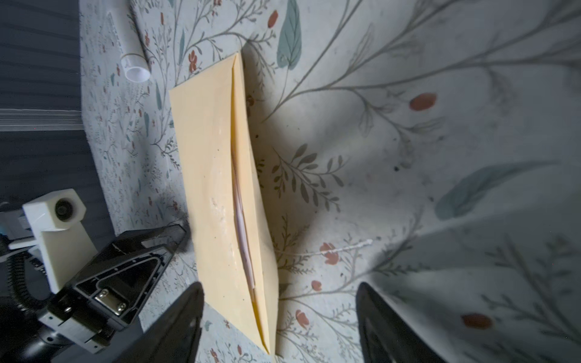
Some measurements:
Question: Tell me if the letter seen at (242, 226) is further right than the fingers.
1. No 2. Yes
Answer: 1. No

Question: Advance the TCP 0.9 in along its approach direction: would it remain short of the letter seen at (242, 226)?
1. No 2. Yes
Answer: 2. Yes

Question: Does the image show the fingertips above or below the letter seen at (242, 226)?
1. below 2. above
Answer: 1. below

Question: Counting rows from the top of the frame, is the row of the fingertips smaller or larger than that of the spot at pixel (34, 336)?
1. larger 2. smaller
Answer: 2. smaller

